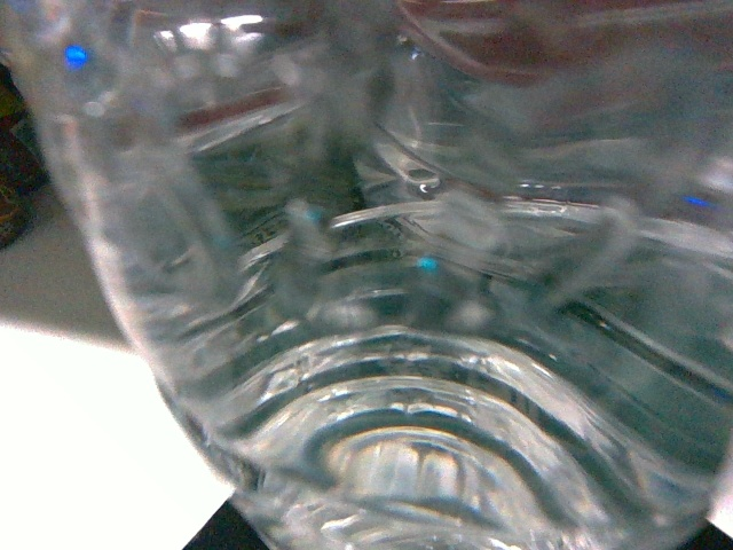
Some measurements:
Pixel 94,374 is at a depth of 23 cm.
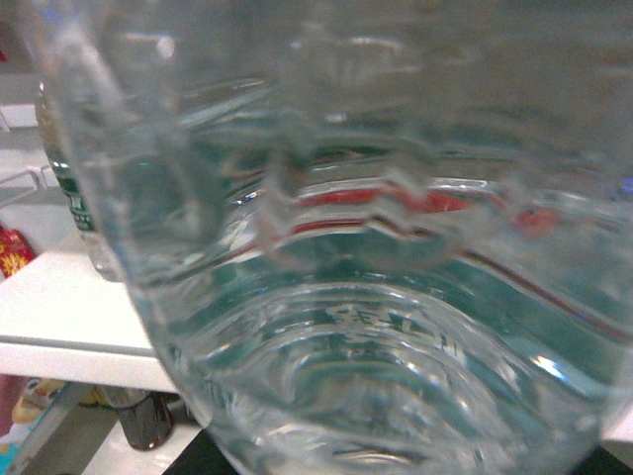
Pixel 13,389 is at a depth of 56 cm.
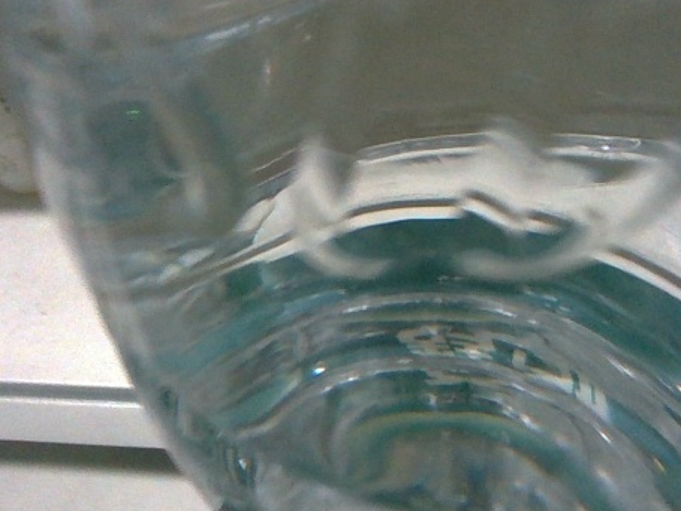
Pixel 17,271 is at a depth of 39 cm.
